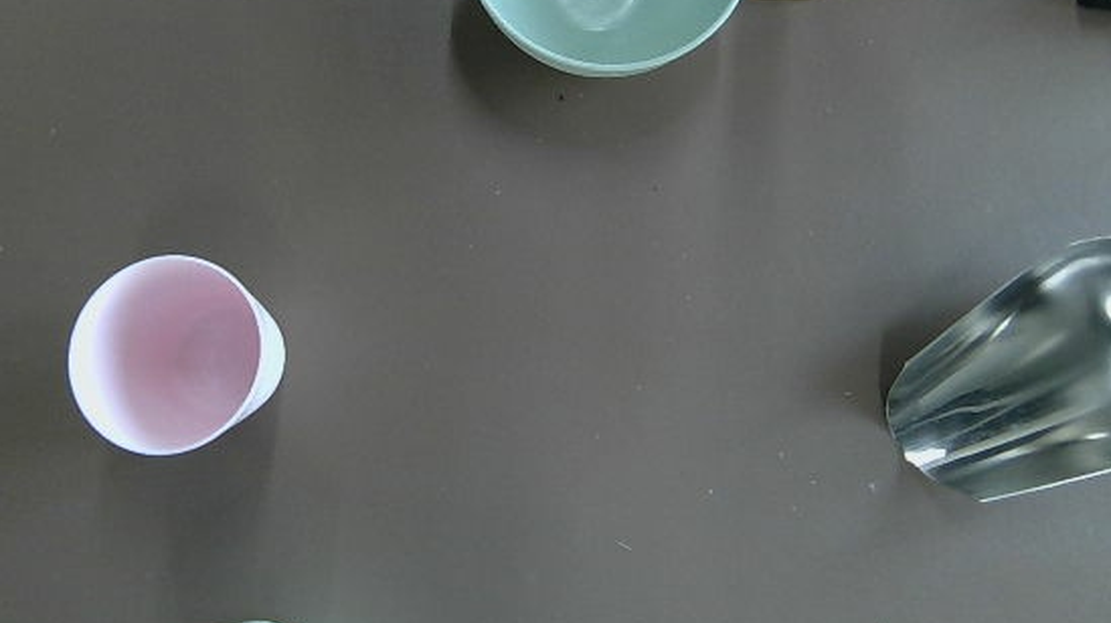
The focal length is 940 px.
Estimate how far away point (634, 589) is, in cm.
42.7
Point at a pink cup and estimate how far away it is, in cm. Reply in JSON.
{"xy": [175, 352], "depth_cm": 44.6}
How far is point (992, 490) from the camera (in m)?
0.42
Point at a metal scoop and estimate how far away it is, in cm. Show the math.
Location: (1024, 399)
Edge pixels: (1006, 283), (1056, 484)
Apparent size = sqrt((1056 - 1006)^2 + (484 - 283)^2) = 207 px
Real size ≈ 9.1 cm
Distance = focal length * real size / apparent size = 940 * 9.1 / 207 = 41.3 cm
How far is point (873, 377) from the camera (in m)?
0.45
